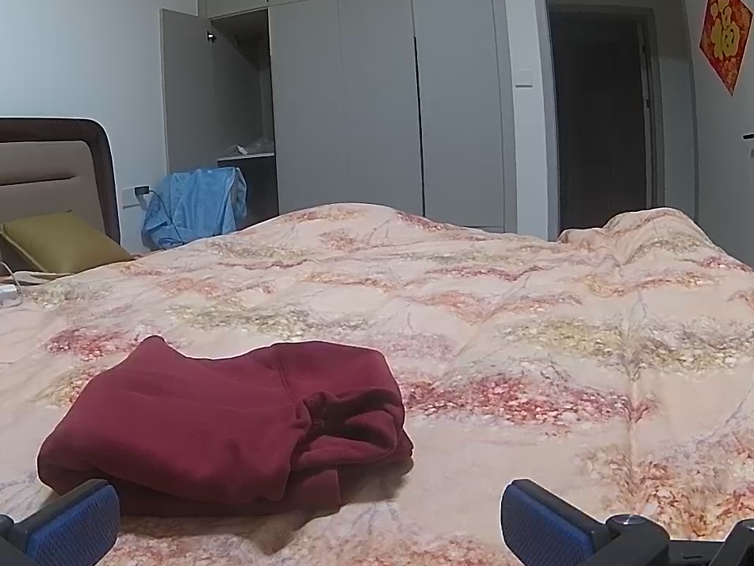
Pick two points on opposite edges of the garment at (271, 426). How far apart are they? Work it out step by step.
Physical size ≈ 23.3 cm
Endpoints: (58, 423), (402, 429)
Size in the image = √((402 - 58)² + (429 - 423)²) = 344 px
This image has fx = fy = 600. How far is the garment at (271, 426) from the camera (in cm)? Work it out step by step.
Depth = focal length × physical size / size in the image = 600 × 23.3 / 344 = 40.6 cm
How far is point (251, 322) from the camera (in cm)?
83.7
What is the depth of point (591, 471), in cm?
38.0
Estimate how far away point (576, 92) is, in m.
3.897
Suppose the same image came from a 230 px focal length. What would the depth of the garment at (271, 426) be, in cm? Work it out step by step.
Depth = focal length × physical size / size in the image = 230 × 23.3 / 344 = 15.6 cm
